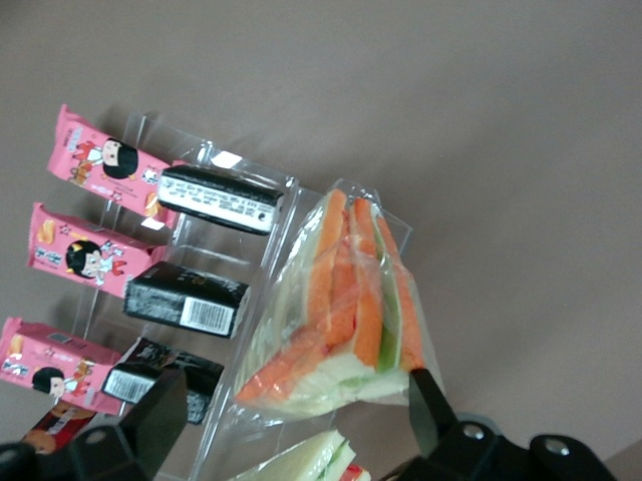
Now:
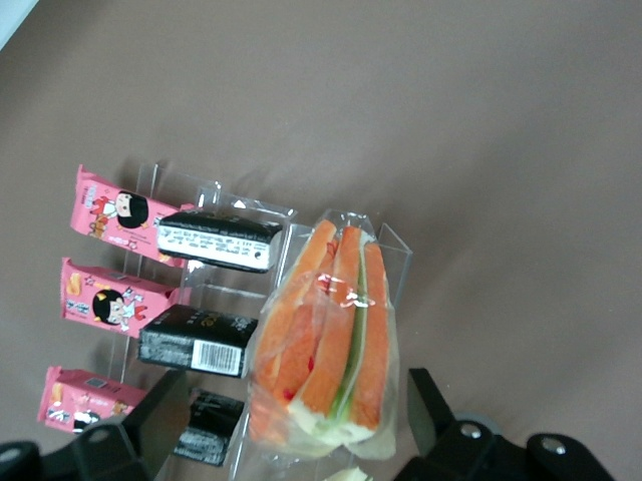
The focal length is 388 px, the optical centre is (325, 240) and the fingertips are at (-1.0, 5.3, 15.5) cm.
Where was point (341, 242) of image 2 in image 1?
[354, 212]
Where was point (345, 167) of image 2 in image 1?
[340, 143]
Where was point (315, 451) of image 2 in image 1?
[313, 409]
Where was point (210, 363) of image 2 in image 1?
[199, 321]
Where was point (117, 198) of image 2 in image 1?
[105, 145]
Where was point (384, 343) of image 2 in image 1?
[412, 306]
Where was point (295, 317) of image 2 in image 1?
[334, 276]
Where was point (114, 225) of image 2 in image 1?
[99, 174]
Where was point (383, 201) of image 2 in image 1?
[375, 181]
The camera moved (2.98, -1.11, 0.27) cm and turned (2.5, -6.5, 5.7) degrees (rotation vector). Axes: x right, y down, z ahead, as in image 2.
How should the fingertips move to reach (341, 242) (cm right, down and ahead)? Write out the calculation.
Same point in image 1: (354, 212)
Lens distortion: small
Corrected for the turn = (354, 212) rotated by (-2.5, 6.5, -5.7) degrees = (397, 224)
Disparity in x = 397 − 341 = 56 px
Pixels from centre = 397 − 325 = 72 px
Depth = (focal length × move right − pixels from centre × move ahead) / disparity = (388 × 2.98 − 72 × 0.27) / 56 = (1156.24 − 19.44) / 56 = 1136.8 / 56 = 20.3 cm
Right of the camera = (x − centre x) × depth / focal length = (341 − 325) × 20.3 / 388 = 0.8 cm
Down from the camera = (y − centre y) × depth / focal length = (242 − 240) × 20.3 / 388 = 0.1 cm
Offset = (right, down, depth) − fingertips = (0.8, 0.1, 20.3) − (-1.0, 5.3, 15.5) = (1.8, -5.2, 4.8) cm
Would closing now pinch that exact spot? no
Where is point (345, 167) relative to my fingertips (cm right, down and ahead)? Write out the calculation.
Same point in image 1: (340, 143)
Lens distortion: small
Corrected for the turn = (340, 143) rotated by (-2.5, 6.5, -5.7) degrees = (375, 157)
Disparity in x = 375 − 345 = 30 px
Pixels from centre = 375 − 325 = 50 px
Depth = (focal length × move right − pixels from centre × move ahead) / disparity = (388 × 2.98 − 50 × 0.27) / 30 = (1156.24 − 13.5) / 30 = 1142.74 / 30 = 38.1 cm
Right of the camera = (x − centre x) × depth / focal length = (345 − 325) × 38.1 / 388 = 2.0 cm
Down from the camera = (y − centre y) × depth / focal length = (167 − 240) × 38.1 / 388 = -7.2 cm
Offset = (right, down, depth) − fingertips = (2.0, -7.2, 38.1) − (-1.0, 5.3, 15.5) = (3.0, -12.5, 22.6) cm
Would closing now pinch that exact spot? no
